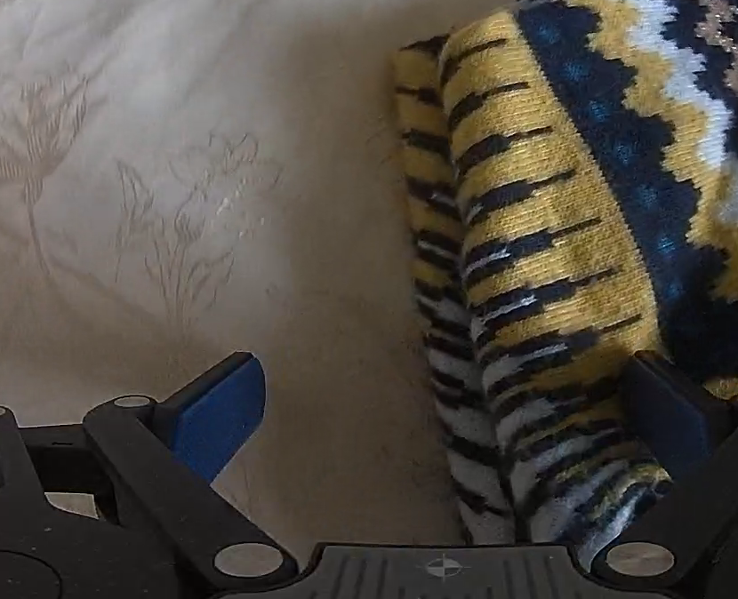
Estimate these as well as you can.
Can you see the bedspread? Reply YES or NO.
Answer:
YES
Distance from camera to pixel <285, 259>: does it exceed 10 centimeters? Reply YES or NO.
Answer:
YES
